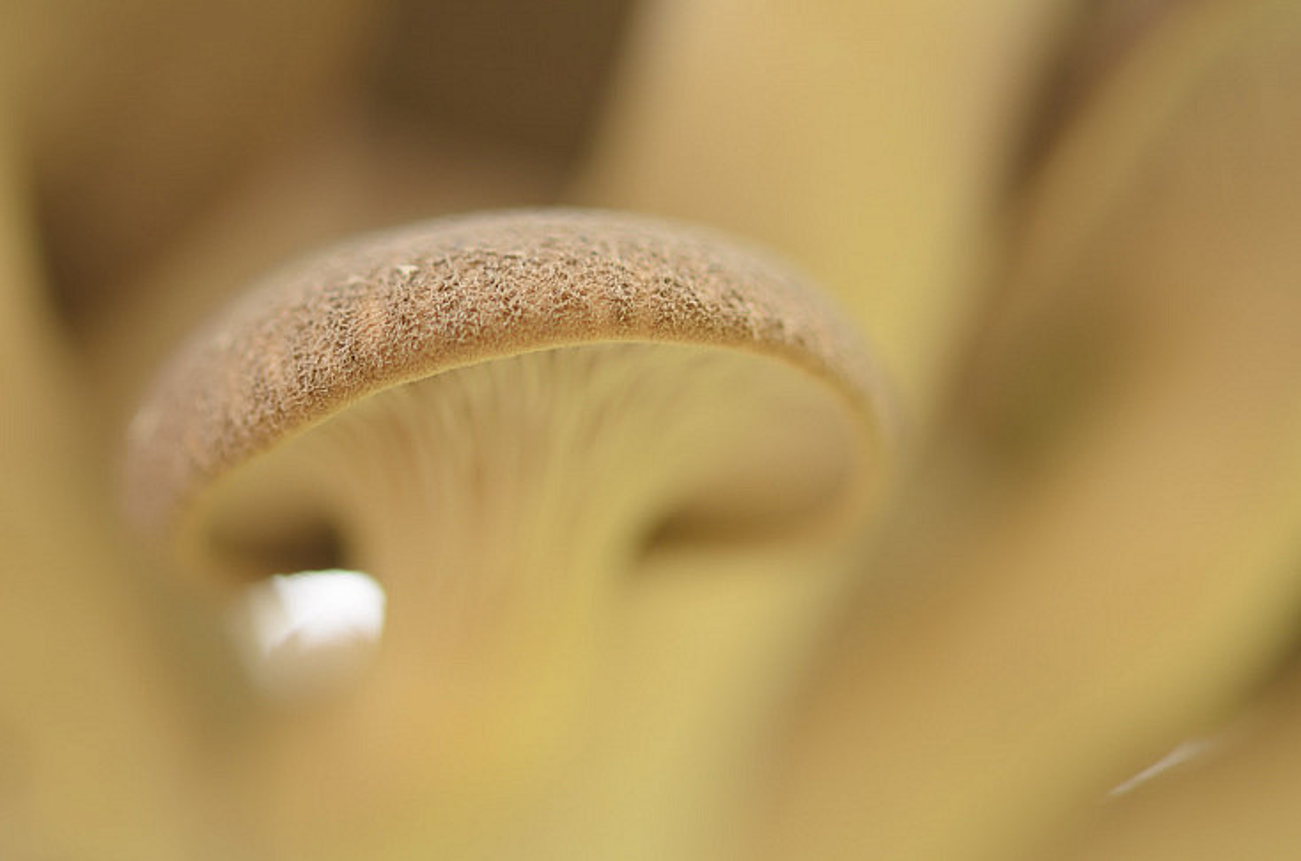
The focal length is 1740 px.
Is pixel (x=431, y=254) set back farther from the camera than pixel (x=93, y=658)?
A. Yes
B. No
B
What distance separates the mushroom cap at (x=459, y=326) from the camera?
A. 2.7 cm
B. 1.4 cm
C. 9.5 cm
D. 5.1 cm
D
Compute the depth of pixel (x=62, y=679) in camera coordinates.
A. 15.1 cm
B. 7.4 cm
B
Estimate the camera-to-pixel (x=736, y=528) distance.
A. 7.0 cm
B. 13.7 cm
A
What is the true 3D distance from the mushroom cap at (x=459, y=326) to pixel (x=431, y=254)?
0.3 cm
